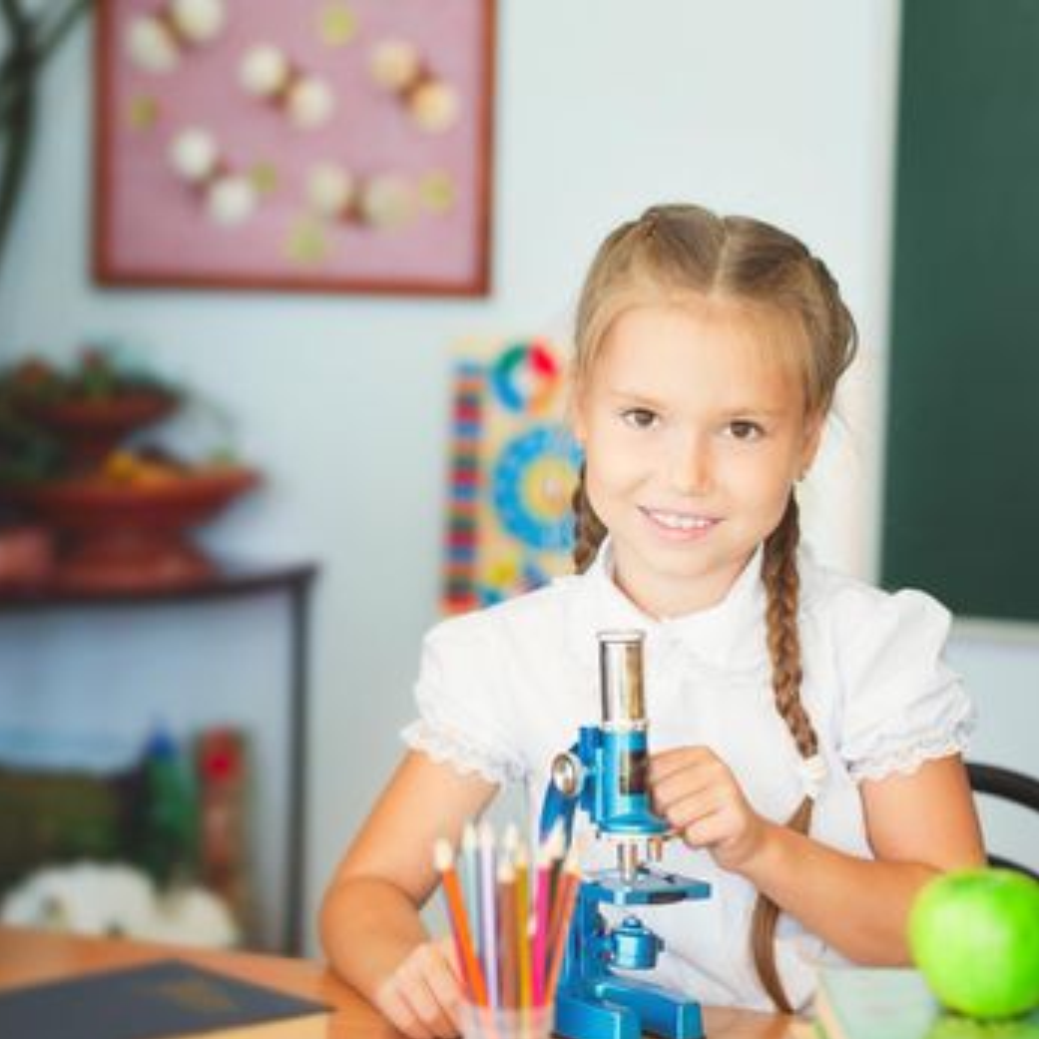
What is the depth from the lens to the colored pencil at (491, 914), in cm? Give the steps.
Opposite edges: (485, 820), (492, 1007)
Physical span across the view ~ 9.7 cm
Apparent span = sqrt((492 - 485)**2 + (1007 - 820)**2) = 187 px
Focal length ~ 2280 px
Depth = focal length * physical span / apparent span = 2280 * 9.7 / 187 = 118.3 cm
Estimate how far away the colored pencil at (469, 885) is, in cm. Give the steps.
Opposite edges: (473, 823), (477, 963)
Physical span across the view ~ 7.4 cm
Apparent span = sqrt((477 - 473)**2 + (963 - 823)**2) = 140 px
Depth = focal length * physical span / apparent span = 2280 * 7.4 / 140 = 120.5 cm
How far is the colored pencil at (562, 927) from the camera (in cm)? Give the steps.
Opposite edges: (575, 853), (545, 997)
Physical span across the view ~ 7.7 cm
Apparent span = sqrt((575 - 545)**2 + (997 - 853)**2) = 147 px
Depth = focal length * physical span / apparent span = 2280 * 7.7 / 147 = 119.4 cm
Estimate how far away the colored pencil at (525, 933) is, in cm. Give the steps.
Opposite edges: (522, 841), (526, 1008)
Physical span across the view ~ 8.8 cm
Apparent span = sqrt((526 - 522)**2 + (1008 - 841)**2) = 167 px
Depth = focal length * physical span / apparent span = 2280 * 8.8 / 167 = 120.1 cm
